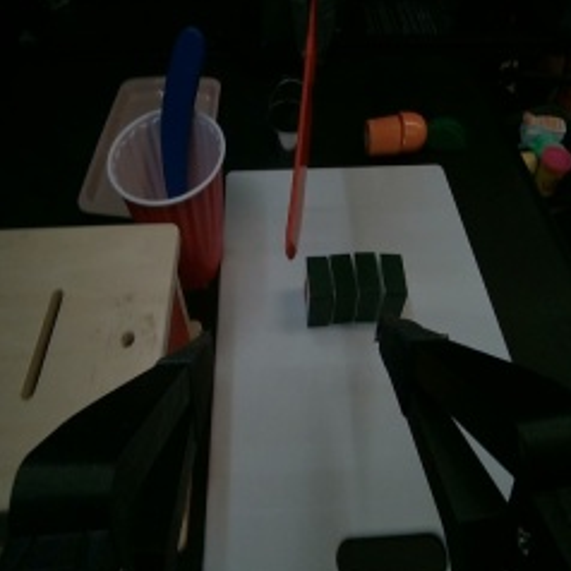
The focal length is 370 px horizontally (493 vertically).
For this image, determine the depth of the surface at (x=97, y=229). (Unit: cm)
27.3 cm from the camera.
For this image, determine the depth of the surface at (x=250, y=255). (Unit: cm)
40.0 cm from the camera.
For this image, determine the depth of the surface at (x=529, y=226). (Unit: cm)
42.3 cm from the camera.
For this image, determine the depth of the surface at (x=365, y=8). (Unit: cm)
72.6 cm from the camera.
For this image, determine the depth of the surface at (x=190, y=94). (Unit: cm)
32.4 cm from the camera.
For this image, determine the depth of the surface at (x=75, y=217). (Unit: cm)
43.6 cm from the camera.
